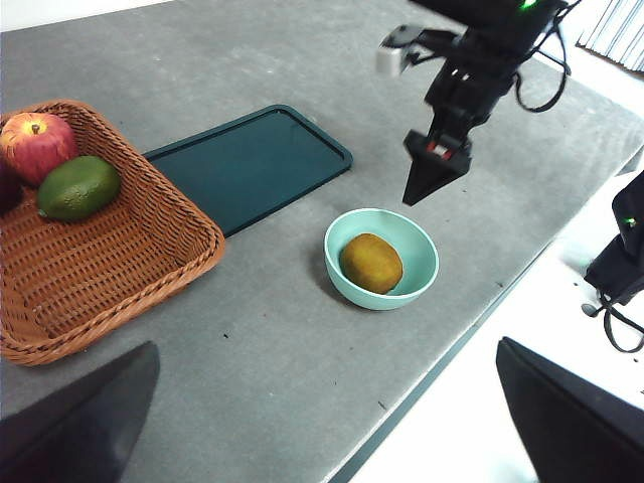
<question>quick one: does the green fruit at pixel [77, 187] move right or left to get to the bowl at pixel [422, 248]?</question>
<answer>right</answer>
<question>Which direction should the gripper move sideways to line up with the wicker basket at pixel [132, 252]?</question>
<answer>left</answer>
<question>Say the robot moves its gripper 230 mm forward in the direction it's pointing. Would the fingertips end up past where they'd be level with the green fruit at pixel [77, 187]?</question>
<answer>no</answer>
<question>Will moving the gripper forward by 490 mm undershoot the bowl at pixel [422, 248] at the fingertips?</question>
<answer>no</answer>
